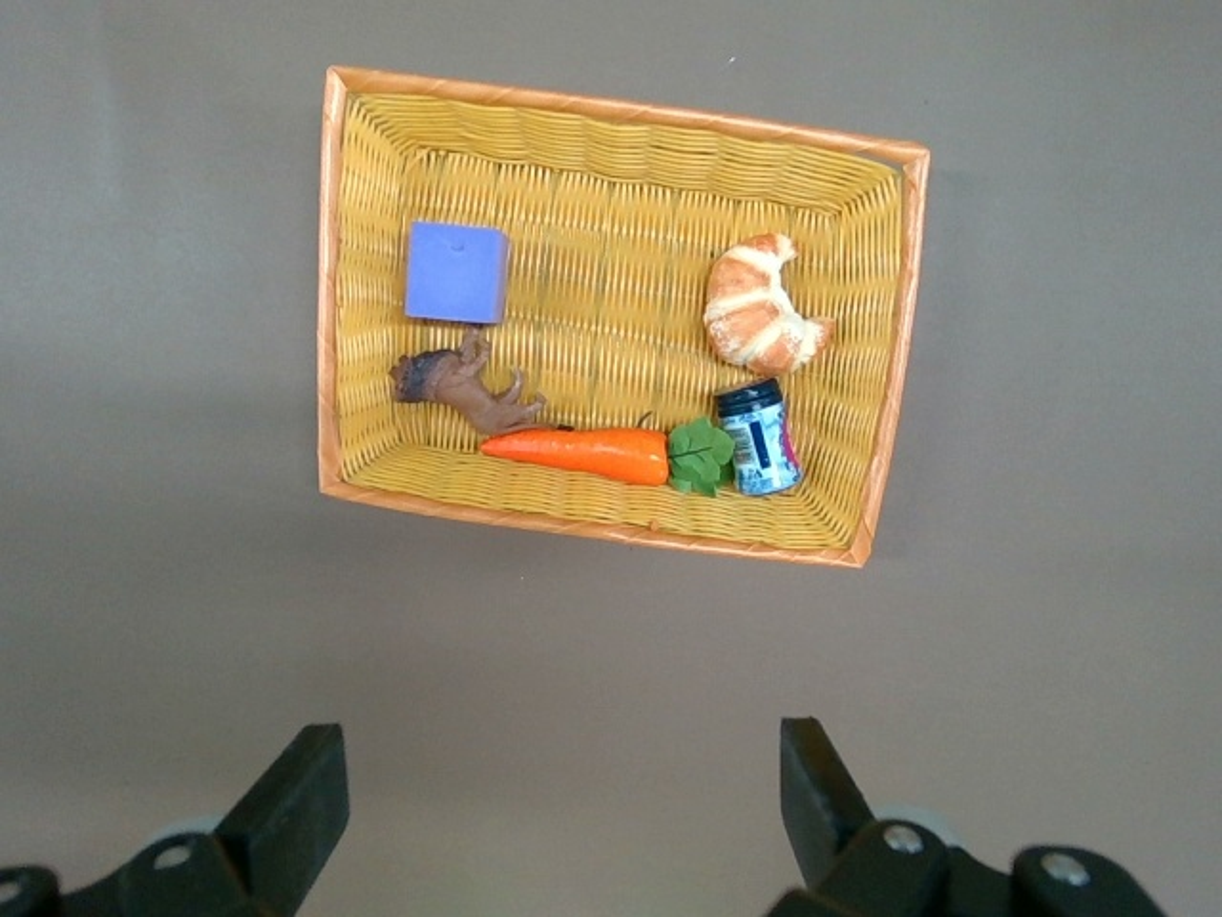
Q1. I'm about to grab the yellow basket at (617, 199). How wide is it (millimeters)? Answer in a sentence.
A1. Edge to edge, the yellow basket at (617, 199) spans 394 millimeters.

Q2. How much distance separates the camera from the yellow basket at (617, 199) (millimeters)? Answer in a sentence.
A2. The scene depth at the yellow basket at (617, 199) is 538 millimeters.

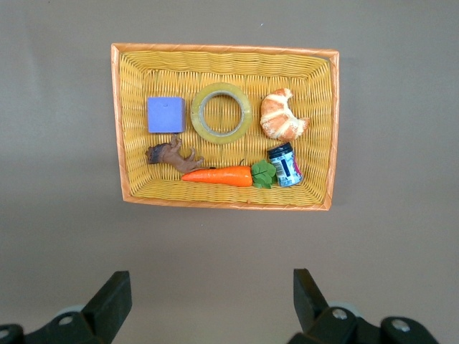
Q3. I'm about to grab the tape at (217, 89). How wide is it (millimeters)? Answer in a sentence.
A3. Edge to edge, the tape at (217, 89) spans 111 millimeters.

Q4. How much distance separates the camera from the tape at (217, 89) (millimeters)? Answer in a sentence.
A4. The scene depth at the tape at (217, 89) is 502 millimeters.

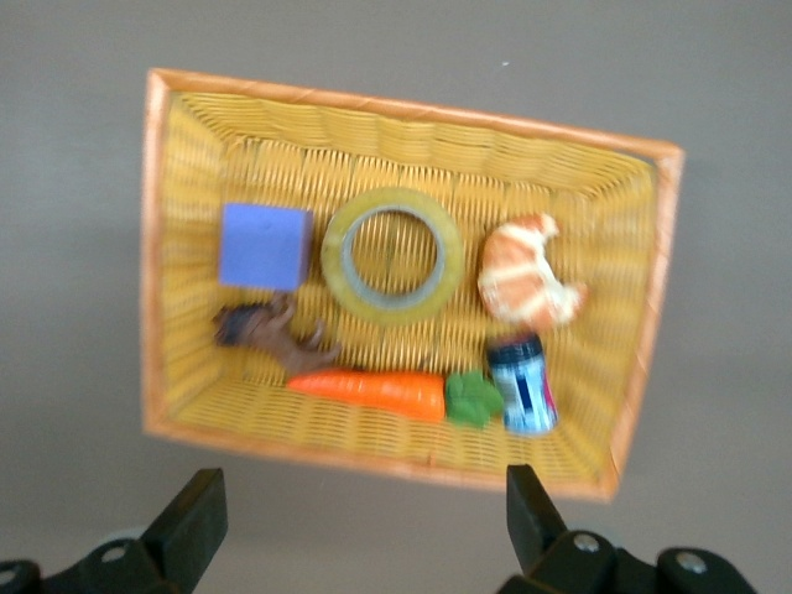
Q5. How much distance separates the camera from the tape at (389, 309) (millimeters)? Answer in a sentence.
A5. The scene depth at the tape at (389, 309) is 387 millimeters.

